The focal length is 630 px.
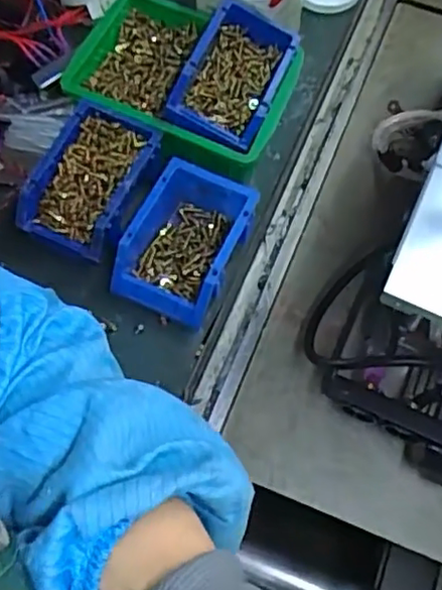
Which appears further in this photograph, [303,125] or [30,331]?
[303,125]

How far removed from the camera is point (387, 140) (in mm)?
549

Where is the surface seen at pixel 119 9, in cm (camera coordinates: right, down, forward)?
(-12.7, -35.6, 78.0)

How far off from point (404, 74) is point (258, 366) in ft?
1.525

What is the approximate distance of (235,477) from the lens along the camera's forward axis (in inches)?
11.78

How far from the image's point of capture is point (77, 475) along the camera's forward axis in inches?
10.98

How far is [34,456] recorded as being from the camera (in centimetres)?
30.3

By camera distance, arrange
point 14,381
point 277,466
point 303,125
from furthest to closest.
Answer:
point 303,125
point 277,466
point 14,381

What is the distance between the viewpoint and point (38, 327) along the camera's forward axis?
34.0 cm

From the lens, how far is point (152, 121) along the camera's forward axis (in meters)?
0.712

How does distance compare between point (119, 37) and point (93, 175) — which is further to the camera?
point (119, 37)

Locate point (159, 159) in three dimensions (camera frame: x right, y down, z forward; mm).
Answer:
(-69, -151, 707)

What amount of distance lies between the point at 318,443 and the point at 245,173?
0.298m

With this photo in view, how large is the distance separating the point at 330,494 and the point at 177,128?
1.391 feet

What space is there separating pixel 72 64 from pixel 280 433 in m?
0.506

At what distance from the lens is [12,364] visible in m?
0.319

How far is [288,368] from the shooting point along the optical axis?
0.698 m

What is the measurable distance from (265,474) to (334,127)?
0.452 meters

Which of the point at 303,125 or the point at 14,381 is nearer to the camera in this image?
the point at 14,381

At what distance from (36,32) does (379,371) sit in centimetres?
58.4

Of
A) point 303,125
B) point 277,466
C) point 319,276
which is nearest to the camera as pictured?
point 277,466

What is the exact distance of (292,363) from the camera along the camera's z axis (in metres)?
0.700

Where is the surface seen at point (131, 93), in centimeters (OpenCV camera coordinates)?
(-10.8, -24.4, 76.1)
